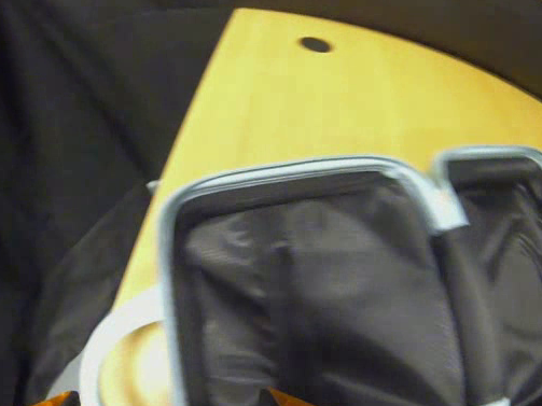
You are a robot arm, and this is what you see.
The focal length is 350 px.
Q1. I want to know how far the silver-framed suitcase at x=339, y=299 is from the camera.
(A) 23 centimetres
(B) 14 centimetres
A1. (A) 23 centimetres

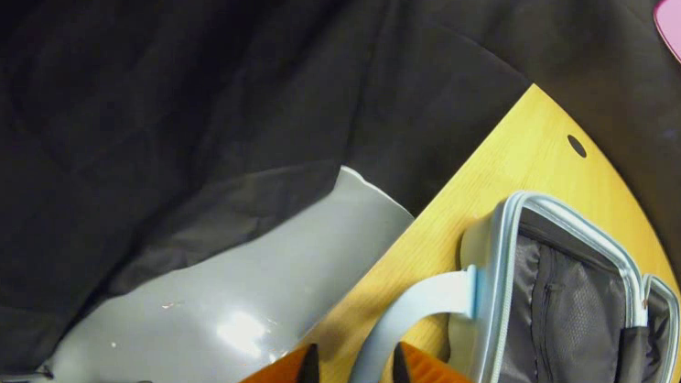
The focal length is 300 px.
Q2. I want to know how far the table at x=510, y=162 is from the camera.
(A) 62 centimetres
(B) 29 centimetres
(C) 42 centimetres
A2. (B) 29 centimetres

